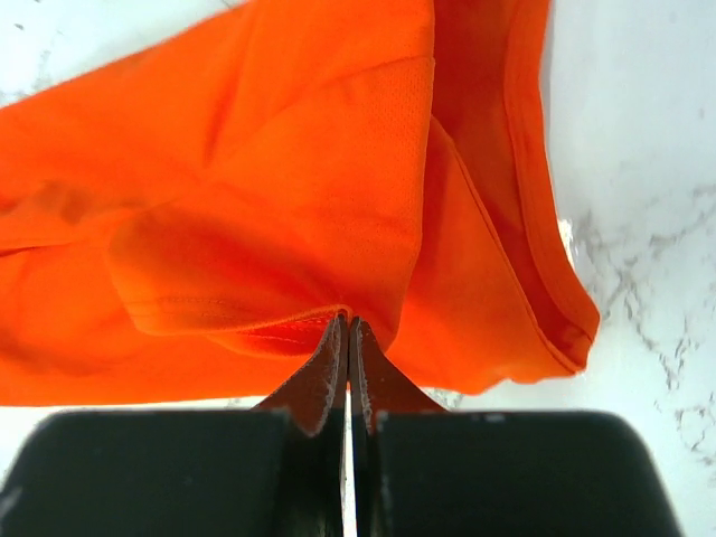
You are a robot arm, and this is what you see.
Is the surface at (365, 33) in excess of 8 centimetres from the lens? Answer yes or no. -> yes
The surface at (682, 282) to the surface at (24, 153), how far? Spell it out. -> thirty-seven centimetres
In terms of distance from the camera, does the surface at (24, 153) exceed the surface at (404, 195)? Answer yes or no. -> yes
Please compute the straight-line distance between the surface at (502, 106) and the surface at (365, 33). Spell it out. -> seven centimetres
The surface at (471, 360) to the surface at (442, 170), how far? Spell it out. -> nine centimetres
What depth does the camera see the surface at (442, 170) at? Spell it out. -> nineteen centimetres
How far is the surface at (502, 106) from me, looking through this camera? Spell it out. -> nineteen centimetres
